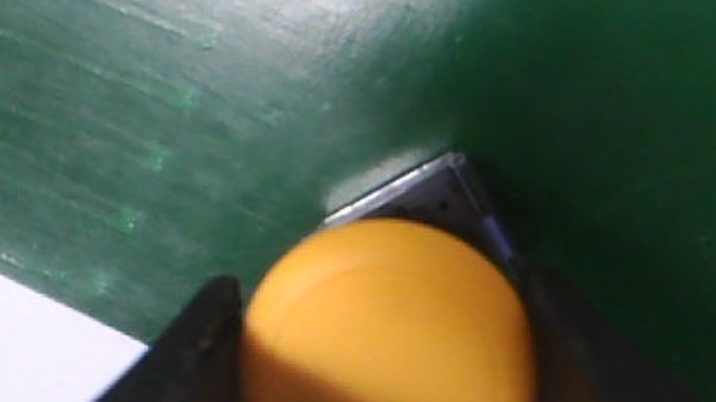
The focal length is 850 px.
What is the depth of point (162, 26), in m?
0.181
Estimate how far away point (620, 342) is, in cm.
9.2
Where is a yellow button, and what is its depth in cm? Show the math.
Position in the image: (388, 361)
Opposite edges: (243, 369), (534, 369)
Size in the image = 534 - 243 = 291 px
True size ≈ 3.4 cm
Distance = focal length · true size / size in the image = 850 · 3.4 / 291 = 9.9 cm
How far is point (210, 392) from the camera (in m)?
0.090
